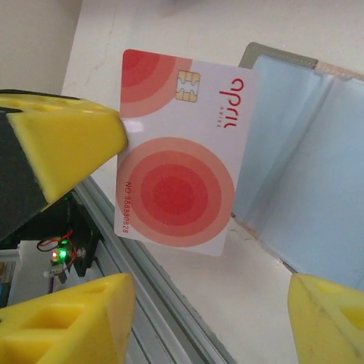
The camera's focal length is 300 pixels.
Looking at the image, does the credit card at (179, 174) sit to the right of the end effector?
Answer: nope
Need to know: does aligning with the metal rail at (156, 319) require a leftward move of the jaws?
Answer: yep
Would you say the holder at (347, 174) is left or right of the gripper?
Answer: right
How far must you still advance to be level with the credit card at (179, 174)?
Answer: 46 mm
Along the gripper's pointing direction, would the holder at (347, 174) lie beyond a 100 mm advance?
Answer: nope
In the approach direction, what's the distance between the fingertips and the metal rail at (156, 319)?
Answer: 103 mm
